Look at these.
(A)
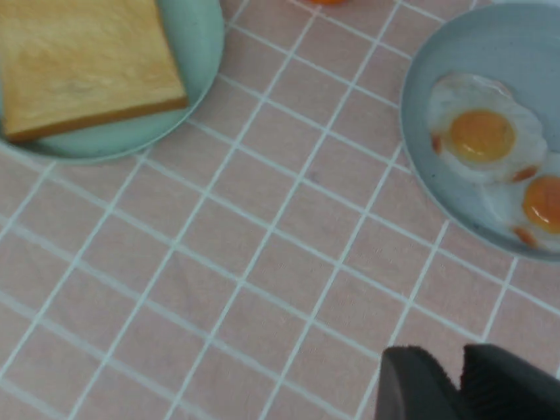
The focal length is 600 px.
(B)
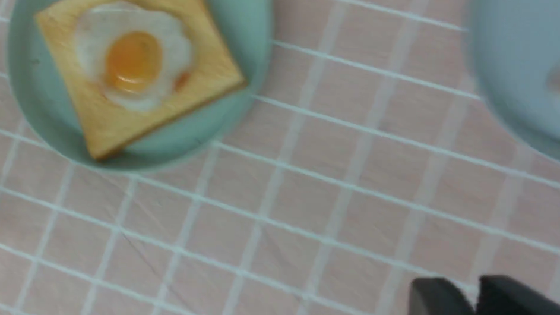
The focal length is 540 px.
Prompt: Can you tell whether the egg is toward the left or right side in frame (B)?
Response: Left

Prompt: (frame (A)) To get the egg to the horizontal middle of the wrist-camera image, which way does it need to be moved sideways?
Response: Left

